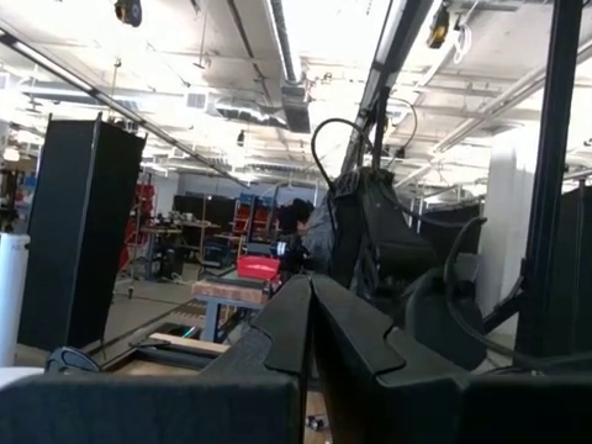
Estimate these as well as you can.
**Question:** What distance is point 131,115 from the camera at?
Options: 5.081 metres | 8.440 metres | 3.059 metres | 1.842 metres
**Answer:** 5.081 metres

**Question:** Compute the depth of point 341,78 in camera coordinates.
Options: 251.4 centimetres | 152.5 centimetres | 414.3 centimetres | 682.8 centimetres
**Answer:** 414.3 centimetres

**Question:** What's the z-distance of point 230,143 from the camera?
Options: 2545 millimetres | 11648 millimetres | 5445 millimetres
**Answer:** 5445 millimetres

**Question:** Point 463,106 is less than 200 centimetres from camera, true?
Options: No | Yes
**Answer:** No

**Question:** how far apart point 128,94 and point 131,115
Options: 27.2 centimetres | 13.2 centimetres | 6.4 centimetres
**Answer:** 27.2 centimetres

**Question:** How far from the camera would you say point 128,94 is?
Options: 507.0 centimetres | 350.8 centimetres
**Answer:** 507.0 centimetres

